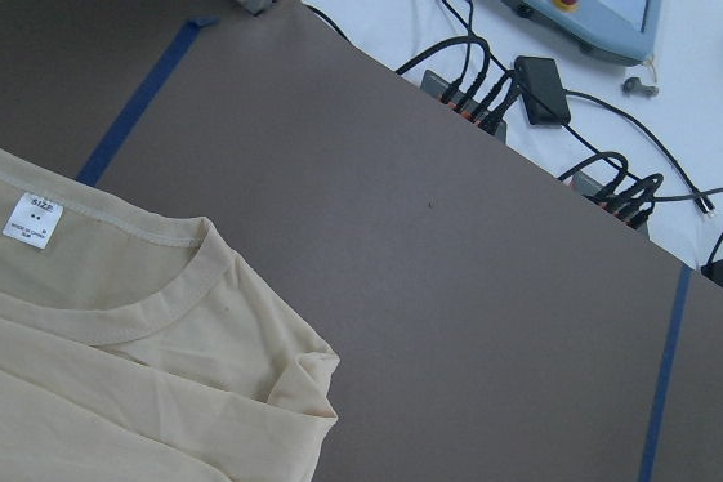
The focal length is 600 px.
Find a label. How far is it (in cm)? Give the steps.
Pixel: (35, 215)
Endpoints: (22, 242), (43, 199)
Apparent size = sqrt((43 - 22)**2 + (242 - 199)**2) = 48 px
Physical size ~ 2.5 cm
Depth = focal length * physical size / apparent size = 600 * 2.5 / 48 = 31.2 cm
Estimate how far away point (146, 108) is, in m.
0.34
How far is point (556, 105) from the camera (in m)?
0.60
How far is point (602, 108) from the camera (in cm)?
63.6
